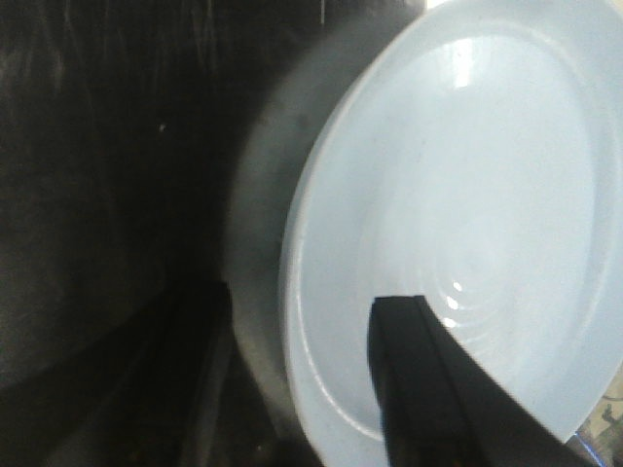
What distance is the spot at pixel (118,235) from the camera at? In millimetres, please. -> Close to 108 mm.
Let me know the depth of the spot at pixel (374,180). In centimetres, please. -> 13.8 cm or so.
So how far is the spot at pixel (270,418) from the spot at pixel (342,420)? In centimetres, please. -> The distance is about 2.2 cm.
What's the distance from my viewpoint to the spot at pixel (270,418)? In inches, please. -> The camera is 5.7 in from the spot at pixel (270,418).
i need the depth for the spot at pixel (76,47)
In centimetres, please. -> Estimated at 9.7 cm.
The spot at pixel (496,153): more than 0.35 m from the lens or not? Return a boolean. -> false
